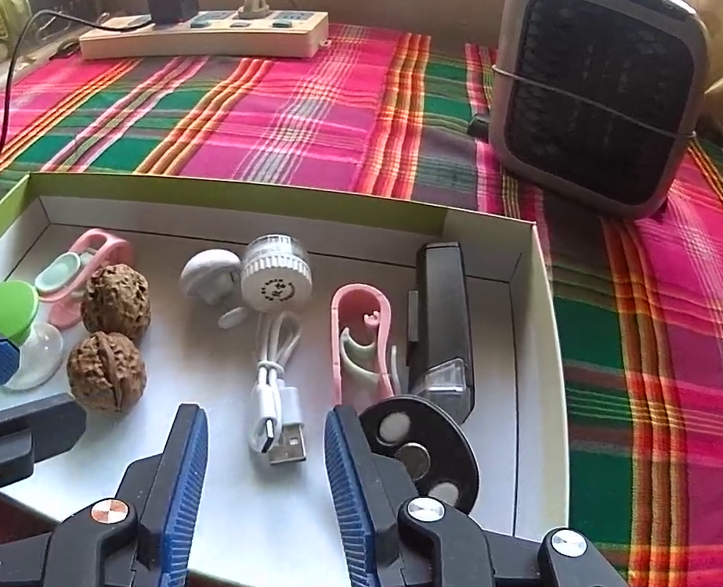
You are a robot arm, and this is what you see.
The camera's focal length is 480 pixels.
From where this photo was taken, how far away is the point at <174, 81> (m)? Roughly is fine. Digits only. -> 0.35
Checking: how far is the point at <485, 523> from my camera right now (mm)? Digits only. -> 140
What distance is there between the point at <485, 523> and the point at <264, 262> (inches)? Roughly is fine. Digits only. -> 5
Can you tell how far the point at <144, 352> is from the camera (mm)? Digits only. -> 172
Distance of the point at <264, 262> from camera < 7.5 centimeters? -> No.
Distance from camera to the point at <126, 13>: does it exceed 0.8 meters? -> No.
